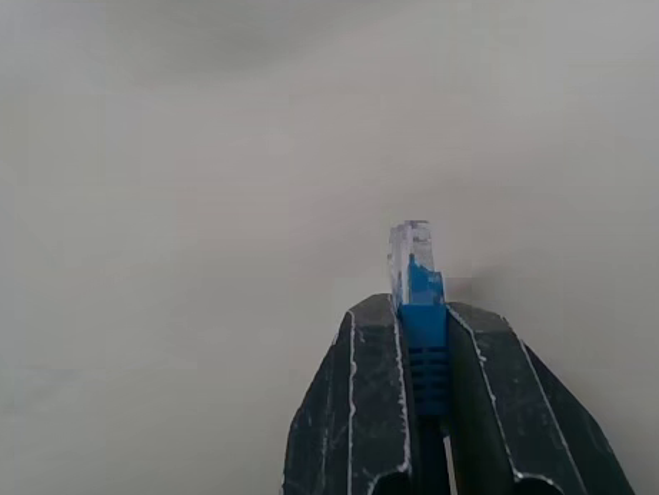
What's the distance between the spot at pixel x=535, y=296 and the spot at pixel x=493, y=315, in cm? Return JSON. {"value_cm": 3.3}
Which has the larger depth value, the spot at pixel x=469, y=372 or the spot at pixel x=535, y=296? Return JSON. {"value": "spot at pixel x=535, y=296"}
How far is the spot at pixel x=493, y=315 beyond the spot at pixel x=572, y=425 as seen from the camera, in cm? Return JSON. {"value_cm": 2.1}
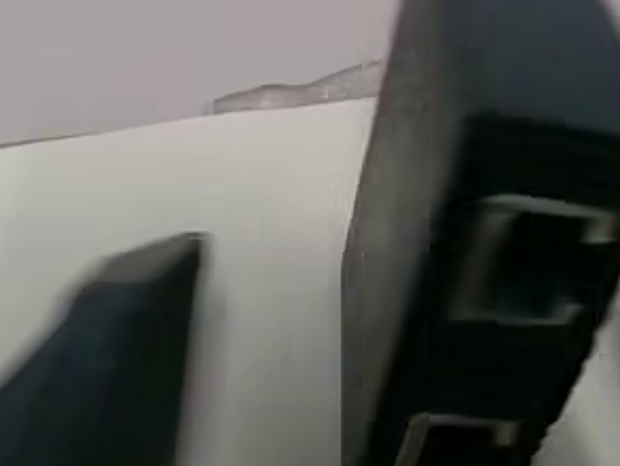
What's the distance between the spot at pixel x=618, y=83 and the small black box at pixel x=500, y=240, in cm? Return JSON. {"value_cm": 1.6}
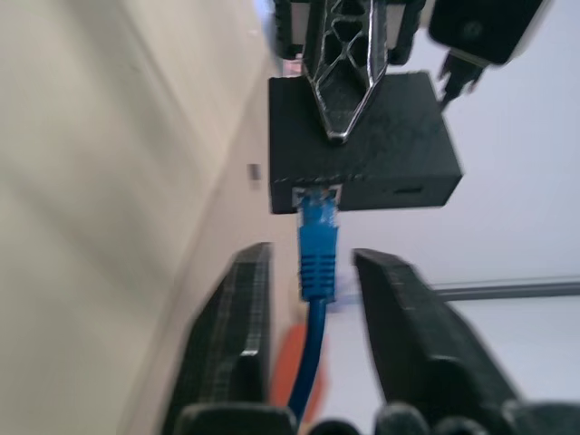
What's the distance between the spot at pixel x=191, y=333 and the spot at pixel x=489, y=370, in cm? Return JSON. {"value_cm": 5.3}
